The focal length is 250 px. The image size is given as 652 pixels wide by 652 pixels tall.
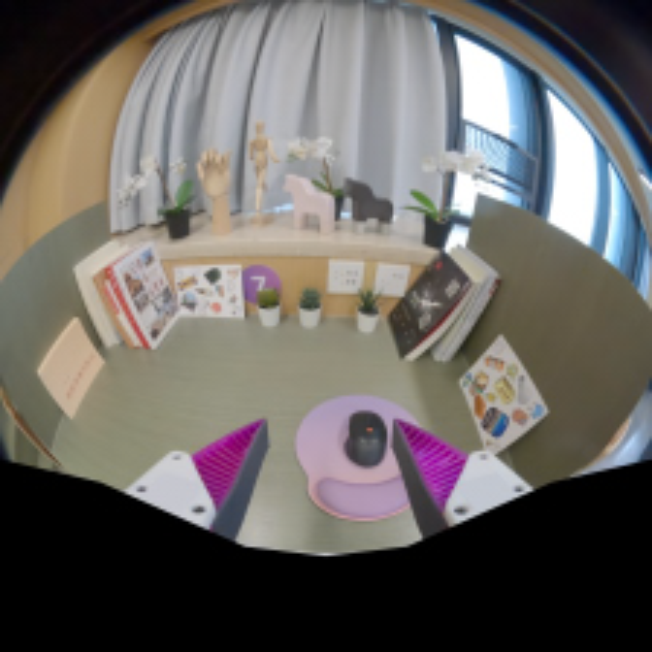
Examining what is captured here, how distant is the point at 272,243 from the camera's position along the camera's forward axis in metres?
0.587

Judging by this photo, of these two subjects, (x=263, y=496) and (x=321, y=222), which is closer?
(x=263, y=496)

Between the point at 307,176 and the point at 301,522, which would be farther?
the point at 307,176

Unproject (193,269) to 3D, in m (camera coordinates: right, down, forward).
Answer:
(-0.360, -0.151, 0.612)

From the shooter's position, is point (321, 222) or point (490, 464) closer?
point (490, 464)

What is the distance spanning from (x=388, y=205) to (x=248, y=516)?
0.750m

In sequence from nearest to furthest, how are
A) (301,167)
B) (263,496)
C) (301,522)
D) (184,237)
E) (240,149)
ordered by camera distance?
(301,522), (263,496), (184,237), (240,149), (301,167)

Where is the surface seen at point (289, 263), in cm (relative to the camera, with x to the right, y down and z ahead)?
(-9.2, -15.4, 62.0)

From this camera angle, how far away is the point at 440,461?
0.098 metres

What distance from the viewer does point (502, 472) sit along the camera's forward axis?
0.072 meters

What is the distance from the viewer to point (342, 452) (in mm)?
384

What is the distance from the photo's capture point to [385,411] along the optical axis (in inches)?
17.94

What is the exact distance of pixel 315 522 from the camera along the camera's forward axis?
286 millimetres

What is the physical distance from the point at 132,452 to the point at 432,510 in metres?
0.505

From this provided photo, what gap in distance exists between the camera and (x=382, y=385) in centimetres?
51.6

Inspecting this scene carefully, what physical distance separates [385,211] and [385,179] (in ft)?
0.984

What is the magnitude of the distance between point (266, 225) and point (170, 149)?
54.6cm

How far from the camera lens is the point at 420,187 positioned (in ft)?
2.716

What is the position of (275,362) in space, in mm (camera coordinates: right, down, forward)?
(-115, 83, 556)

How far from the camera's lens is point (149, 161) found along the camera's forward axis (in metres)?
0.422

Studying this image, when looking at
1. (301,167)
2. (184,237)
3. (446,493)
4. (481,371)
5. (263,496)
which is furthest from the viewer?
(301,167)

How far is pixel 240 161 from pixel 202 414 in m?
0.847

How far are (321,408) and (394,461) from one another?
0.542 feet
